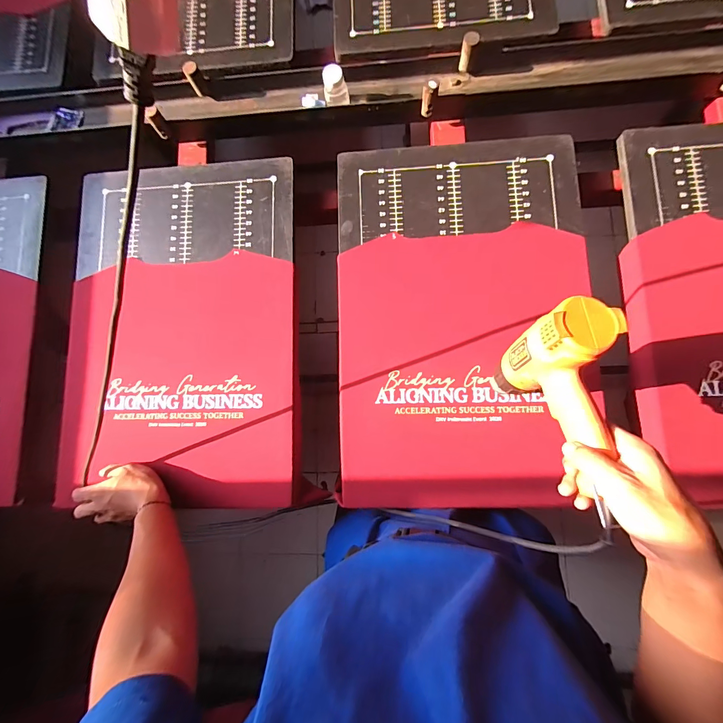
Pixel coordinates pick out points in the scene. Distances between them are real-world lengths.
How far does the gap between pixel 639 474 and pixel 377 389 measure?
0.34 metres

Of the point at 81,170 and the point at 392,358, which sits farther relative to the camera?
the point at 81,170

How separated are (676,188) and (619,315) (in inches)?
17.07

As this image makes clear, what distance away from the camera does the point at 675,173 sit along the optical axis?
0.57 meters

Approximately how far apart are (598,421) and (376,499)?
1.110 ft

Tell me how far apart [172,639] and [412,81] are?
2.871 ft

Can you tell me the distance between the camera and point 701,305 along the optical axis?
54.0 cm

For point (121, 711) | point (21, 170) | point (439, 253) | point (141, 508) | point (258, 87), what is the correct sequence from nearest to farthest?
point (121, 711)
point (141, 508)
point (439, 253)
point (258, 87)
point (21, 170)

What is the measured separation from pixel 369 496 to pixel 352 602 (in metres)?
0.23

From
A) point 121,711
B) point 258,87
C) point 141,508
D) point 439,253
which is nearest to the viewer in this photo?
point 121,711

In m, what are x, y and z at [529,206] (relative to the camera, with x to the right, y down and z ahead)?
(0.280, -0.258, 0.583)

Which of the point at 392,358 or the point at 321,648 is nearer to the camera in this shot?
the point at 321,648

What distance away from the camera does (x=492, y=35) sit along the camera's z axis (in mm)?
644

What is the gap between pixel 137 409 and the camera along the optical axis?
59.8 cm

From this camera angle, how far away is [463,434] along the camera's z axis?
1.774 feet

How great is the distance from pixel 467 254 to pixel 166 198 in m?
0.55

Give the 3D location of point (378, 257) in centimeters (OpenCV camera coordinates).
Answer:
(2.8, -17.7, 59.5)

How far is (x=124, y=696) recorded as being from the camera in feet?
0.90

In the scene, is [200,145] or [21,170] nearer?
[200,145]

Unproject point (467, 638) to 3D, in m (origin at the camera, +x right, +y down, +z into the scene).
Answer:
(0.080, 0.209, 0.264)

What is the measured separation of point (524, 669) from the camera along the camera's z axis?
24.7cm

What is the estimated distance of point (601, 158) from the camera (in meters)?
0.62

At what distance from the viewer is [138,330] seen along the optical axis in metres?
0.61
